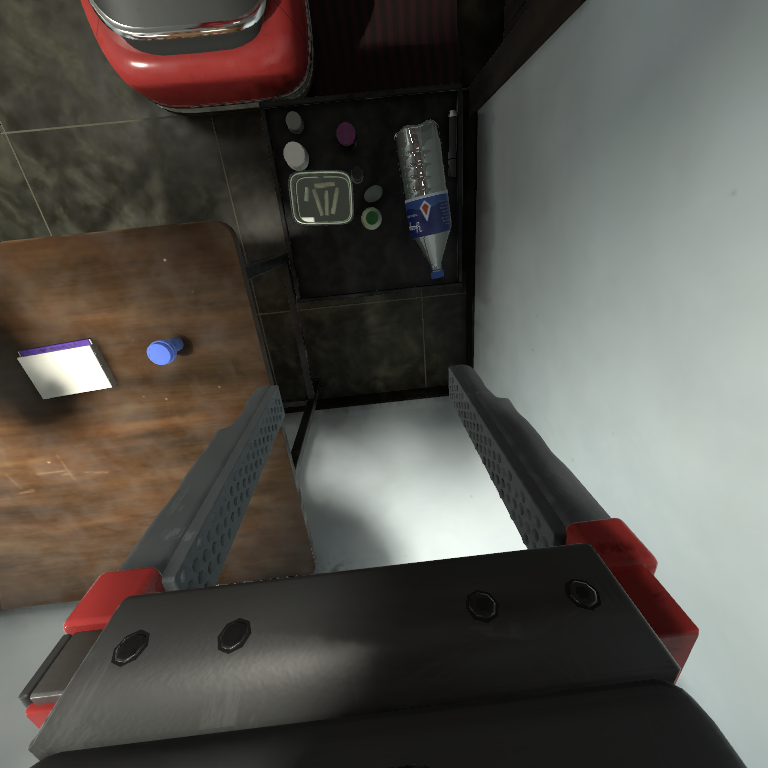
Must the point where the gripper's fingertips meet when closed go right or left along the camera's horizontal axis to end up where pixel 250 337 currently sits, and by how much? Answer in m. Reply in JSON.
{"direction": "left", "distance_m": 0.166}

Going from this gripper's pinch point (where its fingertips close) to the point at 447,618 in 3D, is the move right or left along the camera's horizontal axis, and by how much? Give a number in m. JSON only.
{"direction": "right", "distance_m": 0.018}

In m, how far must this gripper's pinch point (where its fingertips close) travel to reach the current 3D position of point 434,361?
1.142

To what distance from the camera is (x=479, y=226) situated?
3.308 ft

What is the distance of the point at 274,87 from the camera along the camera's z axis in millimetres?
814

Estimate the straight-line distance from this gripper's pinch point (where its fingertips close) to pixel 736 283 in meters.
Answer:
0.382

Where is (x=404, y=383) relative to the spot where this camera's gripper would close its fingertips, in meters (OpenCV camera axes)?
(0.087, -0.005, 1.152)

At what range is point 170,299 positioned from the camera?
429mm

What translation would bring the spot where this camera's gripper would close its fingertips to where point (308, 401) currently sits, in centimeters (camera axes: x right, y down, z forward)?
(-23.6, 5.3, 95.1)

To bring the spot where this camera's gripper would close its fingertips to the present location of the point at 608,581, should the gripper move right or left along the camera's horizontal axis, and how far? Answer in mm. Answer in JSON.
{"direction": "right", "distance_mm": 43}

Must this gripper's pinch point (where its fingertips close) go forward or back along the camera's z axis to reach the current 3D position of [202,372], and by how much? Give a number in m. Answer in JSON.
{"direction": "forward", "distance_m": 0.302}

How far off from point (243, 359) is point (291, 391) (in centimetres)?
85.8

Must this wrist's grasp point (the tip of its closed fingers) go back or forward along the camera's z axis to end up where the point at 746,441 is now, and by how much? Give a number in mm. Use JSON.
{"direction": "forward", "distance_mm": 160}

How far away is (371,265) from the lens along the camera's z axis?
94.8 cm

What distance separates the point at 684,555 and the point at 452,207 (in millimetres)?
844

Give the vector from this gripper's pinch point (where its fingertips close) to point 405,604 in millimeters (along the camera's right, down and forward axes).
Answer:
(12, 30, -115)

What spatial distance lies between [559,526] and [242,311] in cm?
44.2

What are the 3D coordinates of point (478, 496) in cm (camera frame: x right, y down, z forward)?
(21.8, 26.0, 79.9)

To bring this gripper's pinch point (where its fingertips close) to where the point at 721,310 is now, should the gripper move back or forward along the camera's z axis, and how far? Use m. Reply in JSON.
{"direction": "forward", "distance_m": 0.170}

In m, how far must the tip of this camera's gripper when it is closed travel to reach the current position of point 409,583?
0.117
